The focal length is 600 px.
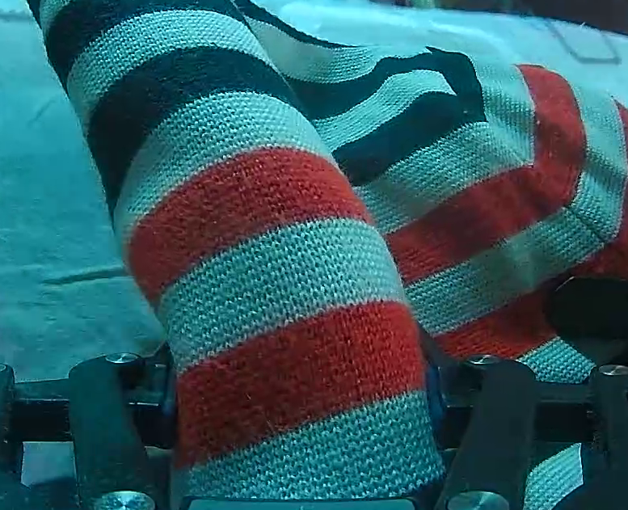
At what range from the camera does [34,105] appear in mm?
276

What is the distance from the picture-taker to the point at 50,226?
9.51 inches

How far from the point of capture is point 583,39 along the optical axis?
2.220 feet

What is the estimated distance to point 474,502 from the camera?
71 mm
